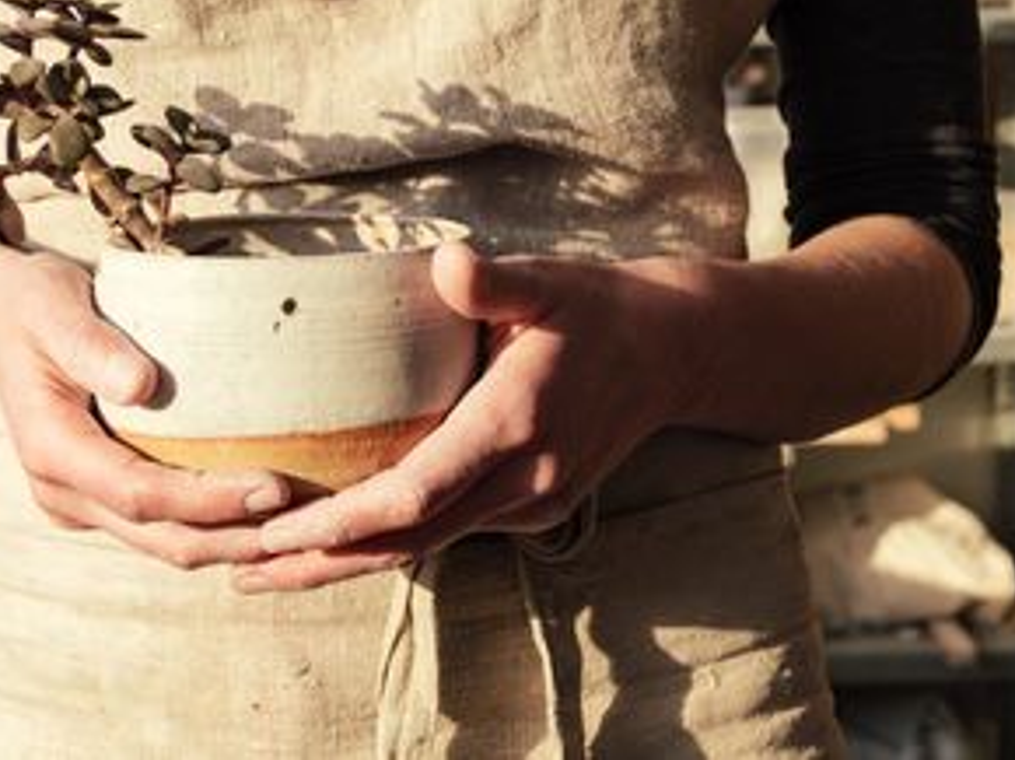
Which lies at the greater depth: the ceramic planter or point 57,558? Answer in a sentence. I think point 57,558.
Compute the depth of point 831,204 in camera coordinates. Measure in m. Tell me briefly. Close to 1.74 meters.
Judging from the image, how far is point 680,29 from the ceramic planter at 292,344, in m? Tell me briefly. Close to 0.32 meters.
